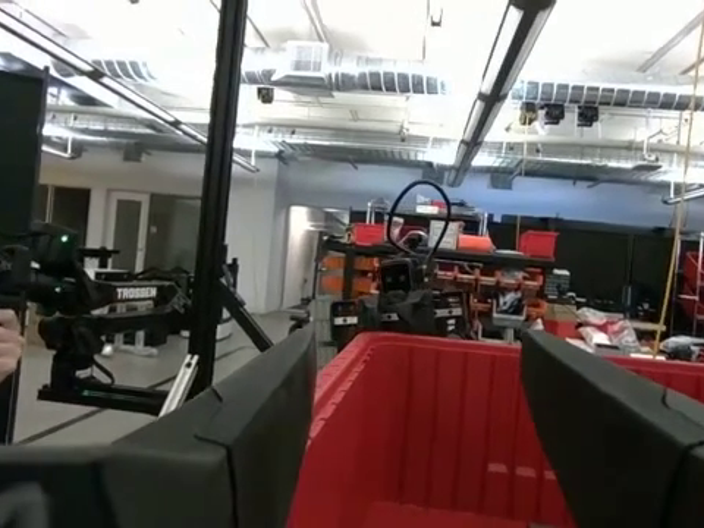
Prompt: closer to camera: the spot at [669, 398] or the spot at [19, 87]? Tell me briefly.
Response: the spot at [669, 398]

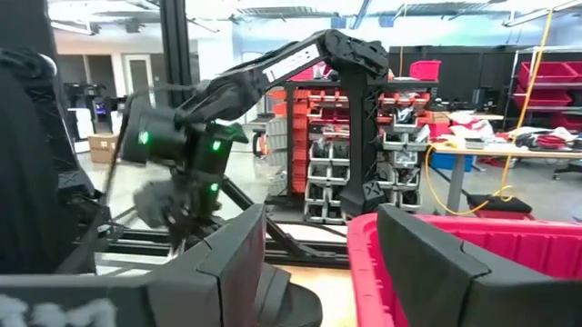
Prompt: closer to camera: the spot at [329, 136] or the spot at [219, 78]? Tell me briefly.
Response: the spot at [219, 78]

